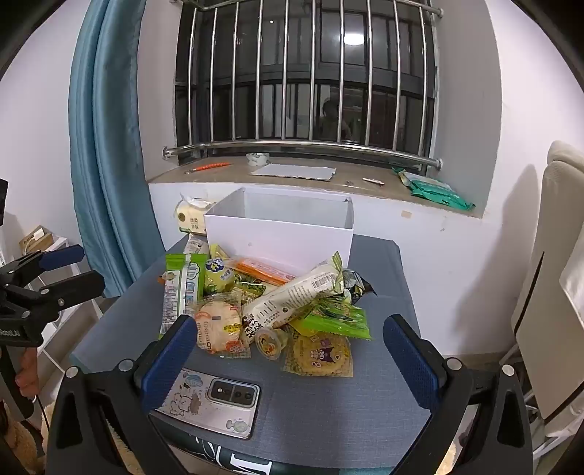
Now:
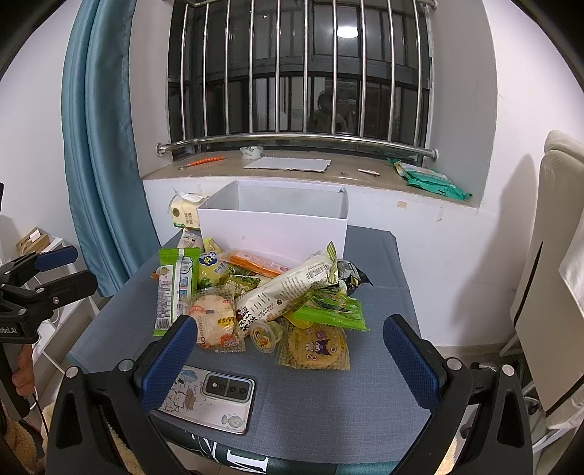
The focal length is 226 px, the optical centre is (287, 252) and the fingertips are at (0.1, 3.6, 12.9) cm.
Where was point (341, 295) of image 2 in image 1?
[346, 304]
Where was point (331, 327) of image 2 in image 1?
[336, 335]
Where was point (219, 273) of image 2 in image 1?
[226, 280]
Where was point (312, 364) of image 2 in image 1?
[316, 371]
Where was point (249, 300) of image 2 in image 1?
[256, 307]
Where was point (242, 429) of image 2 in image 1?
[247, 433]
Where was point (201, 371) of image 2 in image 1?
[207, 376]
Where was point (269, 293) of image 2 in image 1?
[276, 301]
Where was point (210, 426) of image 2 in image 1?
[214, 431]
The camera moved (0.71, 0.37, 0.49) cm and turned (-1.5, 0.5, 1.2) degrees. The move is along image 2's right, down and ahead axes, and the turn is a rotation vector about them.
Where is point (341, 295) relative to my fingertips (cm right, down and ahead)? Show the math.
Match in image 1: (346, 304)
Lens distortion: small
With the camera's turn undone = (346, 304) rotated by (1.5, -0.5, -1.2) degrees = (345, 296)
Disparity in x = 345 - 341 = 4 px, too small to triangulate
Estimated depth ~ 30.9 cm
Right of the camera ~ 7.7 cm
Down from the camera ~ 6.1 cm
From the fingertips = (right, down, depth) - fingertips = (7.7, 6.1, 30.9) - (0.1, 3.6, 12.9) = (7.6, 2.5, 18.0) cm
If I closed now, would that point be between the fingertips? no
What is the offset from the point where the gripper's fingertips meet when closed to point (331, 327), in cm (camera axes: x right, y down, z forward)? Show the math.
Match in image 1: (336, 335)
Lens distortion: small
With the camera's turn undone = (336, 335) rotated by (1.5, -0.5, -1.2) degrees = (335, 327)
Disparity in x = 335 - 331 = 4 px, too small to triangulate
Estimated depth ~ 30.1 cm
Right of the camera ~ 6.1 cm
Down from the camera ~ 10.6 cm
From the fingertips = (right, down, depth) - fingertips = (6.1, 10.6, 30.1) - (0.1, 3.6, 12.9) = (6.0, 7.0, 17.2) cm
If I closed now, would that point be between the fingertips? no
